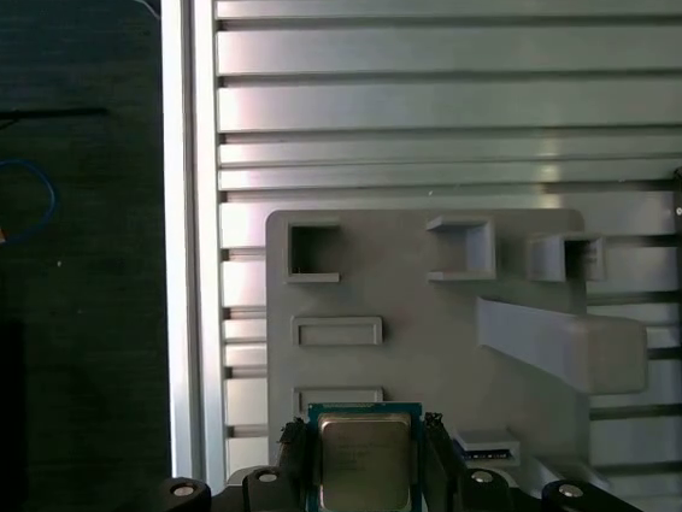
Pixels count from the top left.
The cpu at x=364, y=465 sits 15 centimetres from the camera.
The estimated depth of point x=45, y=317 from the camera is 114 centimetres.
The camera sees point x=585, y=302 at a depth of 33 centimetres.
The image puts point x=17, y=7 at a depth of 116 centimetres.
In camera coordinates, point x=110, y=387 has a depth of 114 centimetres.
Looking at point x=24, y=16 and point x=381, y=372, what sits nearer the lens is point x=381, y=372.
